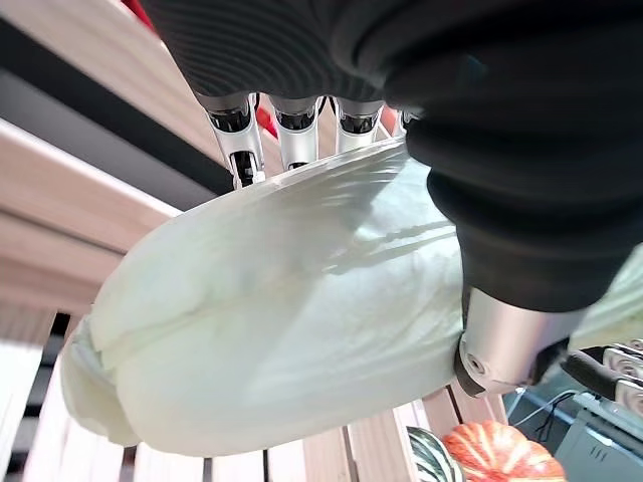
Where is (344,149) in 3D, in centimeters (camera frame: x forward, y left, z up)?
(15.8, -0.8, 5.6)

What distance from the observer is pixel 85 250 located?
29.2 centimetres

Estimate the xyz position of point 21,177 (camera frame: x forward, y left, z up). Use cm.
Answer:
(21.8, 21.4, 5.8)

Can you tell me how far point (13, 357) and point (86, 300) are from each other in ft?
0.244

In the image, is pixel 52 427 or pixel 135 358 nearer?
pixel 135 358

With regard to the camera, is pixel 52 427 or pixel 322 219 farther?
pixel 52 427

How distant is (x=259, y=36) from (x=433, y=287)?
0.088 m

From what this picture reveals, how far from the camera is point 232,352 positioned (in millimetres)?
107

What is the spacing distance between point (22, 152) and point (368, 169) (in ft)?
0.772

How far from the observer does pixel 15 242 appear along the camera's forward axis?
269 mm

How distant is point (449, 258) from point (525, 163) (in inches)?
2.41

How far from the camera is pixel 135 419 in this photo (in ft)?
0.339

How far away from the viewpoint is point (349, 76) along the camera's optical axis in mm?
72

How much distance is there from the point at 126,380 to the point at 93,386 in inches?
0.79

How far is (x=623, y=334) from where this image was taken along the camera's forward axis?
0.120 meters

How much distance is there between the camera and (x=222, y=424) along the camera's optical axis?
10.3 centimetres

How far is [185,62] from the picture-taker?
0.080m

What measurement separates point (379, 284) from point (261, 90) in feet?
0.228

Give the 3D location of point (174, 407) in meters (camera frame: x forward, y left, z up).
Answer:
(0.101, 0.049, -0.047)

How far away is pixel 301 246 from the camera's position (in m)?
0.108
